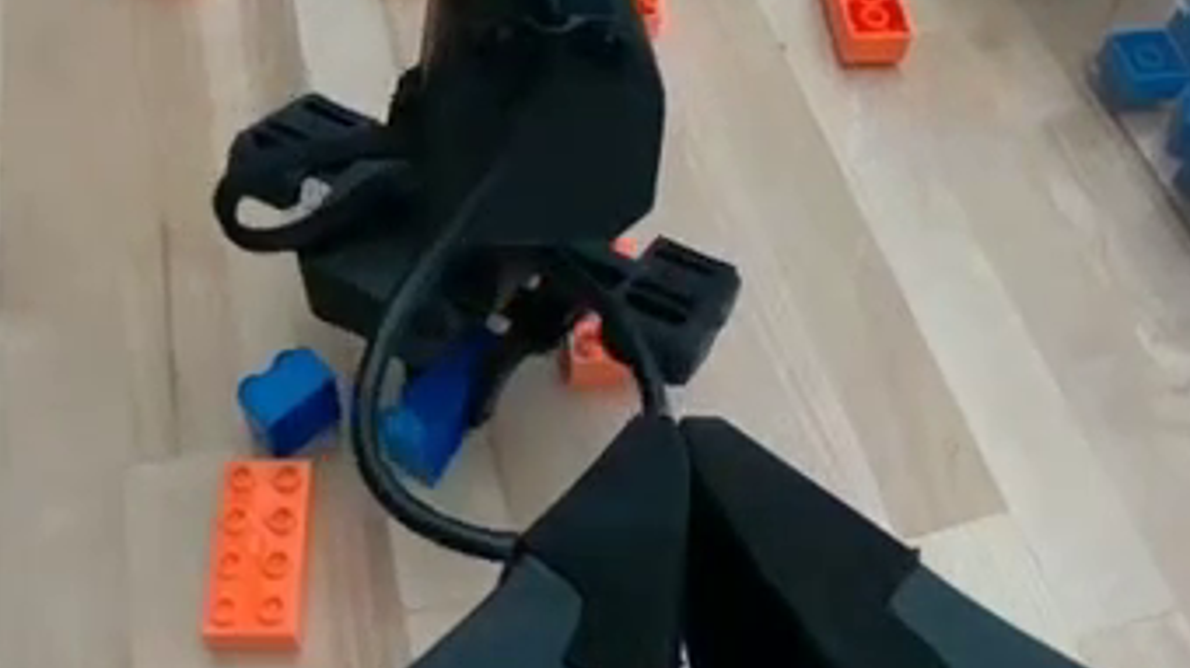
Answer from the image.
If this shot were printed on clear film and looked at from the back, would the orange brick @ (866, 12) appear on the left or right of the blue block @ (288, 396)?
left

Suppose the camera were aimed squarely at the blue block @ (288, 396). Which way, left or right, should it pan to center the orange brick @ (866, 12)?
right

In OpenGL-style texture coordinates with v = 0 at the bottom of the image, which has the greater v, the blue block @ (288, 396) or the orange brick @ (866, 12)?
the orange brick

